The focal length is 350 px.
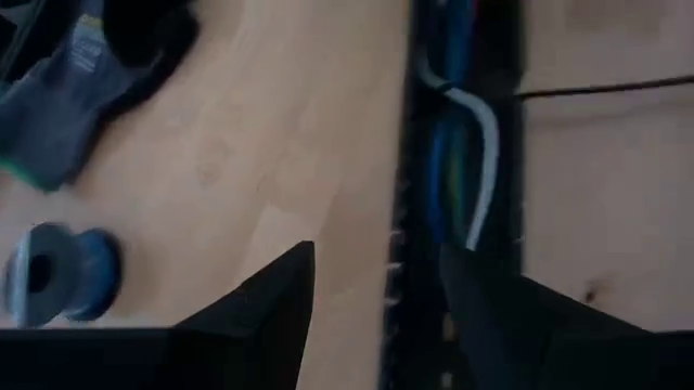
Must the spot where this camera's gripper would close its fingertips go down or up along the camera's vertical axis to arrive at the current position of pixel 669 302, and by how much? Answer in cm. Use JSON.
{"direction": "down", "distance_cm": 2.4}

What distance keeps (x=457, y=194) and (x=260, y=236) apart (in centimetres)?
11.9

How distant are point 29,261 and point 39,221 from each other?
0.08 m

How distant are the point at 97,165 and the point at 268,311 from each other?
292mm

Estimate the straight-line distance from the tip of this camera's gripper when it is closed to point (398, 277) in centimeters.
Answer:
7.1

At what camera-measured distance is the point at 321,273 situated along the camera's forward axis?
19.9cm

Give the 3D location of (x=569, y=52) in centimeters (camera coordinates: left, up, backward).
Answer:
(-11.5, 7.6, -18.1)

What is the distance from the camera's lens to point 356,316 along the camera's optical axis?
0.19m

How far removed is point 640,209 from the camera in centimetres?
15.4

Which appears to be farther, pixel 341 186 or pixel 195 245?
pixel 195 245

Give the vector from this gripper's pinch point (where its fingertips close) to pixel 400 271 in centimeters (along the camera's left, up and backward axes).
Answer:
(-1.5, -1.8, -6.7)

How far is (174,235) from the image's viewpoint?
23.9 cm

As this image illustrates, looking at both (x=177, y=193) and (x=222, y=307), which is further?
(x=177, y=193)

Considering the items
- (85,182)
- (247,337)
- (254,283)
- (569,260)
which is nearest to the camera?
(247,337)

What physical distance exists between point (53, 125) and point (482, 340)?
34.5cm

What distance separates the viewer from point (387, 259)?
188mm

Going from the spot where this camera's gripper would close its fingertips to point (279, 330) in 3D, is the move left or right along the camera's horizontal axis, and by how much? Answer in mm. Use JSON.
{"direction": "left", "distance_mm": 24}

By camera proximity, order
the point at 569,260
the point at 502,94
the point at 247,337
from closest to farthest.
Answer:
1. the point at 247,337
2. the point at 569,260
3. the point at 502,94

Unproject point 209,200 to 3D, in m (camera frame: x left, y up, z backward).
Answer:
(0.094, -0.002, -0.236)

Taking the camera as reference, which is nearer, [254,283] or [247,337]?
[247,337]

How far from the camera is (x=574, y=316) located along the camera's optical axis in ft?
0.20

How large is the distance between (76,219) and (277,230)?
183 mm

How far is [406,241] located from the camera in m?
0.18

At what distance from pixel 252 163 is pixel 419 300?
136 millimetres

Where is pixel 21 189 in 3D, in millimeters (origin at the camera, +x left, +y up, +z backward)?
(291, 8, -307)

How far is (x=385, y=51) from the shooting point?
0.22 metres

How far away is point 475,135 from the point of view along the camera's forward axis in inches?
7.15
